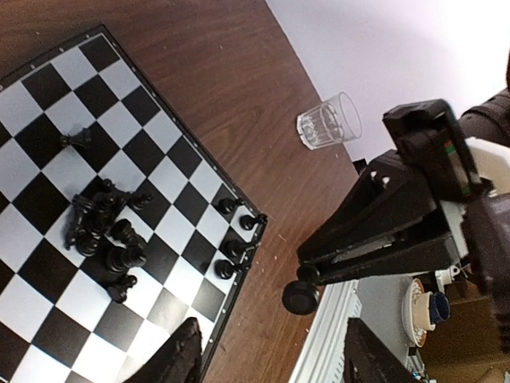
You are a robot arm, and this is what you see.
Can you confirm the black-and-white checkered board at pixel (51, 327) lies to the right of the end effector? Answer yes or no. no
Tell me the distance from the camera to the black pawn at pixel (248, 222). 312 mm
How far ahead, along the approach direction, is the black-and-white checkered board at pixel (51, 327) from the gripper fingers? 25 mm
Horizontal alignment with the black pawn at pixel (248, 222) requires moving which way, left or right? left
In the wrist cam, what up/down offset separates the end effector's pointing axis from the black-and-white checkered board at pixel (51, 327)? down 59 mm
